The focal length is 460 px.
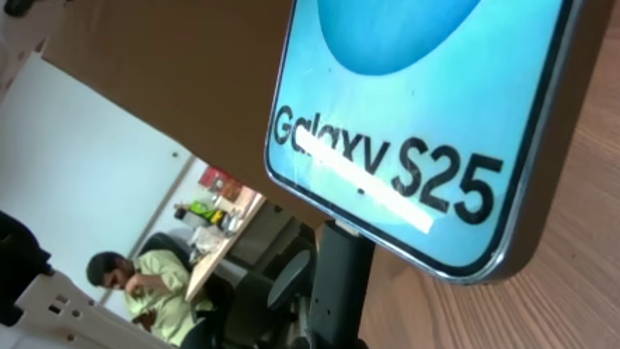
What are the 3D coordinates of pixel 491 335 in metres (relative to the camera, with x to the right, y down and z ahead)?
(0.166, 0.147, 0.401)

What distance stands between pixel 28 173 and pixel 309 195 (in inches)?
118.73

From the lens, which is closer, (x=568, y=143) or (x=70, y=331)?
(x=568, y=143)

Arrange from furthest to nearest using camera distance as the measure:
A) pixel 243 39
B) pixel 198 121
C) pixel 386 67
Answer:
pixel 198 121
pixel 243 39
pixel 386 67

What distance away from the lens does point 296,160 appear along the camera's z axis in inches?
3.77

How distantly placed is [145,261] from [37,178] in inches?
30.14

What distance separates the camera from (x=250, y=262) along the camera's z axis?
2734 mm

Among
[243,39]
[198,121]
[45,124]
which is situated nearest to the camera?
[243,39]

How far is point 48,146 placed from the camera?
2617 mm

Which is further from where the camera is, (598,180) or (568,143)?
(598,180)

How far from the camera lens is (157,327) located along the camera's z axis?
8.556 feet

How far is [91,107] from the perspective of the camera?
2.577m

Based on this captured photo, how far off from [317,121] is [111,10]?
794mm

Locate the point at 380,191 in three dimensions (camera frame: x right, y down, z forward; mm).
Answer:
(11, 3, 73)

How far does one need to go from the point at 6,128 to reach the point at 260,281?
5.431 feet

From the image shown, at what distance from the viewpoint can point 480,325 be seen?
419 mm

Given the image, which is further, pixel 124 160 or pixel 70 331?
pixel 124 160

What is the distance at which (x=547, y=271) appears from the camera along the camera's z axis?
15.25 inches

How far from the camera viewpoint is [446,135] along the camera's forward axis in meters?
0.062

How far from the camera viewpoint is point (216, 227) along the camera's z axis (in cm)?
245.1

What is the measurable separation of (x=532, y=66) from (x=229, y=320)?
9.146 feet

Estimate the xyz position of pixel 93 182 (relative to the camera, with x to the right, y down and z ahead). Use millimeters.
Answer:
(-1255, 52, 2696)

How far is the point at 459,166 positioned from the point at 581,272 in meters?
0.369
